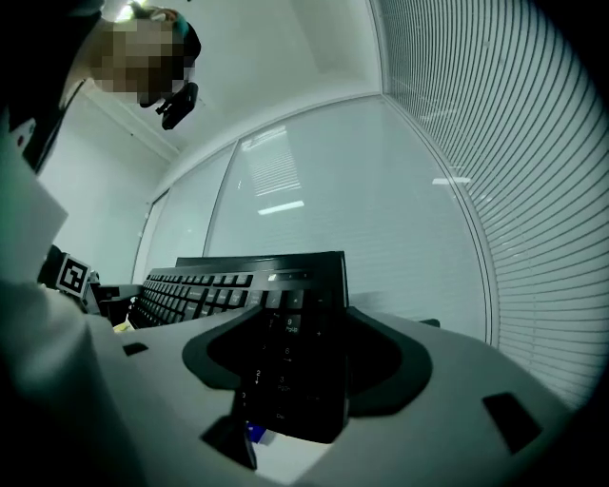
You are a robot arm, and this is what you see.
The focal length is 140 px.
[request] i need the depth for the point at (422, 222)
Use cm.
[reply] 42 cm or so.
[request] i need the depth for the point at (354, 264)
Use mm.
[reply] Estimated at 466 mm.
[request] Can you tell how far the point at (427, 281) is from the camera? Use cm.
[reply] About 36 cm.
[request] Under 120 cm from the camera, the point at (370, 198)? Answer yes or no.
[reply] yes
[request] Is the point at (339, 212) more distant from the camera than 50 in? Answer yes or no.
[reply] no
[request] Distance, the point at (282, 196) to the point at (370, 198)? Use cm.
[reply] Estimated: 40 cm.
